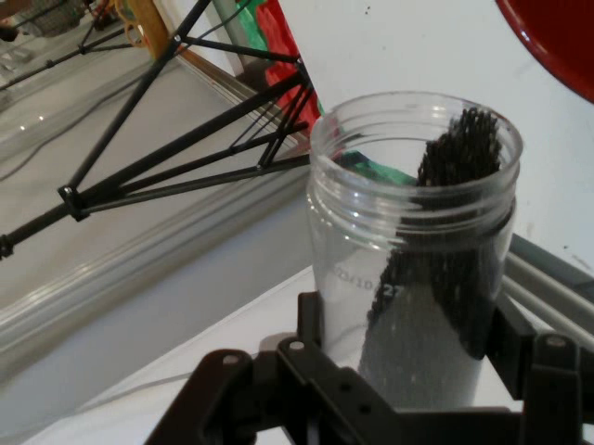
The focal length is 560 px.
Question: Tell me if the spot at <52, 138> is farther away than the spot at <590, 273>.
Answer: yes

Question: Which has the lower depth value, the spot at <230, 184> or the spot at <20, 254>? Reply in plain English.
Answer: From the camera's viewpoint, the closer of the spot at <230, 184> and the spot at <20, 254> is the spot at <230, 184>.

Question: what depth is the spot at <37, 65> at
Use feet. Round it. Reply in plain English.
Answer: Along the camera's viewing axis, the spot at <37, 65> is 12 feet out.

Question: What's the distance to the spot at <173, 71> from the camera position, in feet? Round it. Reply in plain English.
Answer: The camera sees the spot at <173, 71> at a depth of 9 feet.

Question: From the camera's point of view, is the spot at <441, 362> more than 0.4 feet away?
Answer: yes

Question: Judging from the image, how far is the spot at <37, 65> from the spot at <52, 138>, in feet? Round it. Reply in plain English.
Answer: The spot at <37, 65> and the spot at <52, 138> sit about 5 feet from each other.

